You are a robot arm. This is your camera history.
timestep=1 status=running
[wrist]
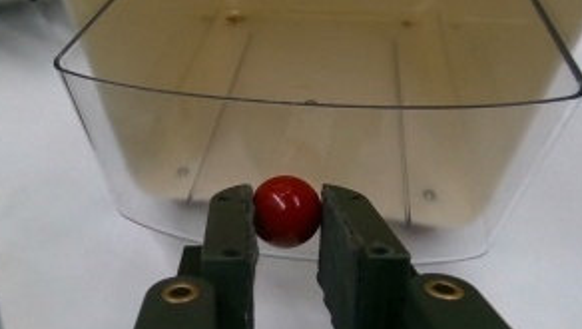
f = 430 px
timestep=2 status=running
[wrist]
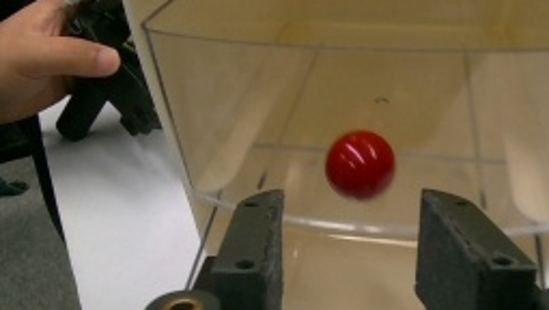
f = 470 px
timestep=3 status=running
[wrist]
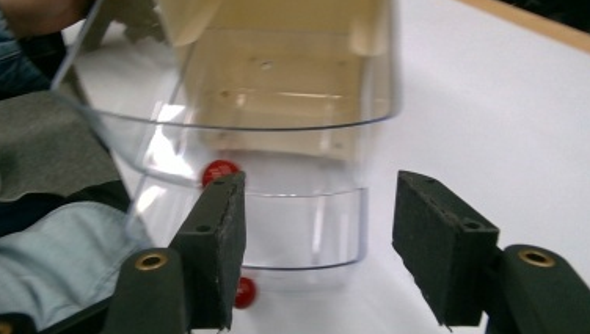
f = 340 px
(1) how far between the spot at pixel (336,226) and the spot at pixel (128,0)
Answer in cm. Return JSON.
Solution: {"answer_cm": 29.4}
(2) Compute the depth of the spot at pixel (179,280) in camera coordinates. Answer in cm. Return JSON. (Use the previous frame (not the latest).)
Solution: {"answer_cm": 26.4}
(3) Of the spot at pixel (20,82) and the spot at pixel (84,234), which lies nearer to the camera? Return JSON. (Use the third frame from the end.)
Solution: {"answer": "spot at pixel (84,234)"}
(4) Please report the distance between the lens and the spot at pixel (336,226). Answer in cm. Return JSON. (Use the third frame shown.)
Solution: {"answer_cm": 24.3}
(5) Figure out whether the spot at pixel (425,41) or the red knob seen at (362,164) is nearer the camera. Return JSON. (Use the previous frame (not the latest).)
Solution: {"answer": "red knob seen at (362,164)"}
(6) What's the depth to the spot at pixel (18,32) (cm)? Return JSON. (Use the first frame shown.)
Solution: {"answer_cm": 27.4}
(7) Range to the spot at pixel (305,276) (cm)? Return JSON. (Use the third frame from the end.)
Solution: {"answer_cm": 15.8}
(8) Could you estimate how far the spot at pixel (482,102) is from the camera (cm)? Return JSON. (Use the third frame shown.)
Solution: {"answer_cm": 33.9}
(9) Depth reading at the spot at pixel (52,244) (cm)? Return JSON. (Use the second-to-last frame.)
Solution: {"answer_cm": 123.2}
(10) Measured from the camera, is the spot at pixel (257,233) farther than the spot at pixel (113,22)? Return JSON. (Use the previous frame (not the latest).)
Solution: {"answer": false}
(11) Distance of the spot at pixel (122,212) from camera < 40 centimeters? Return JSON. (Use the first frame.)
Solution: {"answer": true}
